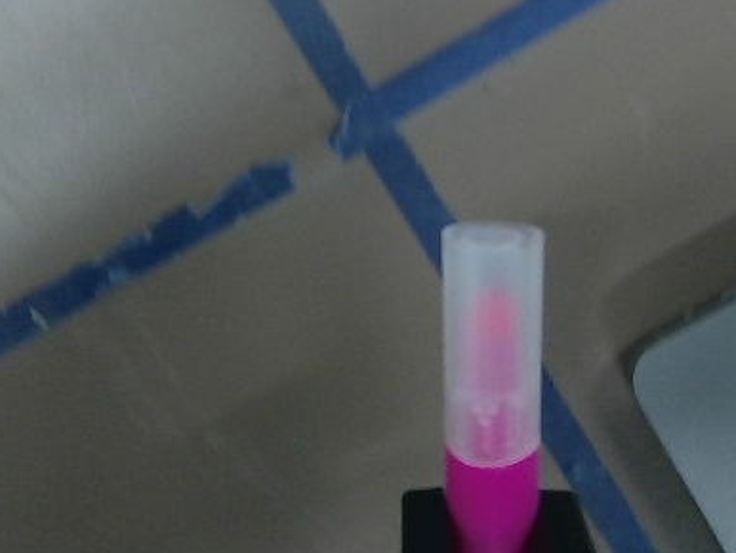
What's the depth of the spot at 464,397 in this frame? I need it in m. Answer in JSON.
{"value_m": 0.144}

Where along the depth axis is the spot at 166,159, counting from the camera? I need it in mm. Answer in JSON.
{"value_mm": 204}

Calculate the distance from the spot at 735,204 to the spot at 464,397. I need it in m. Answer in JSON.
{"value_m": 0.096}

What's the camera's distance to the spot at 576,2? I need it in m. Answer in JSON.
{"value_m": 0.192}

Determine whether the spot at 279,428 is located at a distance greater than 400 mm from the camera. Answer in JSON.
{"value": false}

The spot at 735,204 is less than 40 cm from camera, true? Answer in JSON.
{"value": true}

